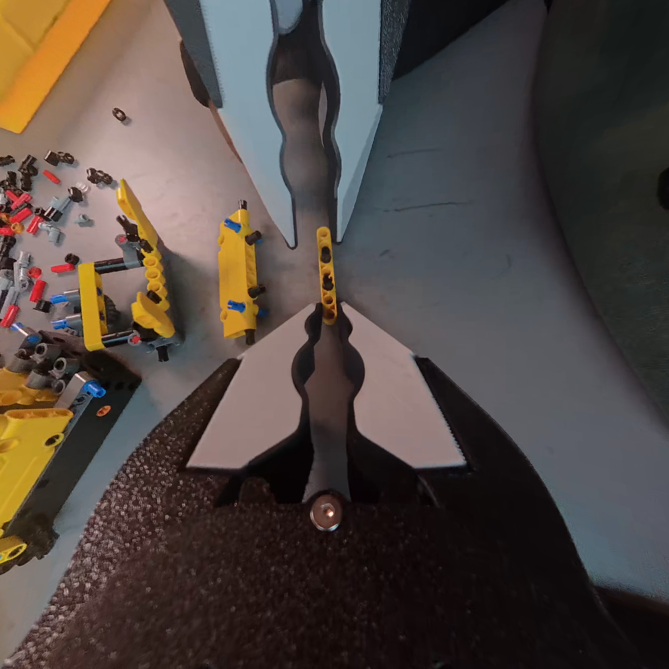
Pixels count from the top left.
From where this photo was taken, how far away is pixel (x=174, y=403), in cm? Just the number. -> 16.3
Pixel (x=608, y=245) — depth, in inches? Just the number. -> 4.6
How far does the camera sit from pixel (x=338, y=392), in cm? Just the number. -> 14.7
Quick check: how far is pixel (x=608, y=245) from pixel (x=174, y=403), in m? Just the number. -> 0.226
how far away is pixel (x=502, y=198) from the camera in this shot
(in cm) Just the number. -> 15.2
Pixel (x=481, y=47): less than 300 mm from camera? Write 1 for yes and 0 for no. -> 1
